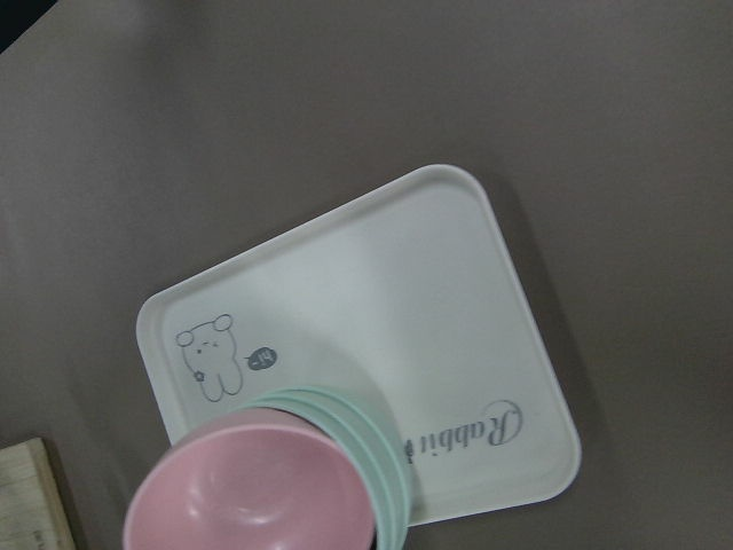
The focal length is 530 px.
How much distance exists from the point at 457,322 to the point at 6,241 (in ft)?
1.471

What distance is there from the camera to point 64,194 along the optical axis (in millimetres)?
478

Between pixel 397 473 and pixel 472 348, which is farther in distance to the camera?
pixel 472 348

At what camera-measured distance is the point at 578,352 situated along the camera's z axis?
12.70 inches

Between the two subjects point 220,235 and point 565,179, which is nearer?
point 565,179

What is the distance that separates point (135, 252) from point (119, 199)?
48mm

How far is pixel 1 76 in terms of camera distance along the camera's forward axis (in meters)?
0.500

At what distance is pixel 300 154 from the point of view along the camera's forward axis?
384 mm

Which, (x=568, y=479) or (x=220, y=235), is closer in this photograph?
(x=568, y=479)

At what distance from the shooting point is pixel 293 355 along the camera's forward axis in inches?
15.61

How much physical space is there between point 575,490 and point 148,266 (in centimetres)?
36.4

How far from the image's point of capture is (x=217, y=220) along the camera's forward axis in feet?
1.366

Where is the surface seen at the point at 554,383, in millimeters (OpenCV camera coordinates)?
(114, 67, 324)

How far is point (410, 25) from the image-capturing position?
34.7 cm

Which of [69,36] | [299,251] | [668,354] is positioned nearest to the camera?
[668,354]

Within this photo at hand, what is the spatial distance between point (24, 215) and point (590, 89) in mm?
498

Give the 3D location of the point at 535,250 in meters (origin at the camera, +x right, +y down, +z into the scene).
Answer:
(0.104, -0.014, 0.328)

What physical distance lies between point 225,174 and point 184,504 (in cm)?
23.4

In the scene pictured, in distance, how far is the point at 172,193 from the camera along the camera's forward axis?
0.431 m

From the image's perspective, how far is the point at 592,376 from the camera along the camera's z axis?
32.1 cm

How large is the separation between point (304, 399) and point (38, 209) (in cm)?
35.3

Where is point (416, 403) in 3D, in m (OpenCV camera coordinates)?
(0.033, 0.089, 0.362)

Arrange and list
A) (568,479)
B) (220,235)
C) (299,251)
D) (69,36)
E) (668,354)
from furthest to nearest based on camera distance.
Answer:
(69,36) → (220,235) → (299,251) → (568,479) → (668,354)
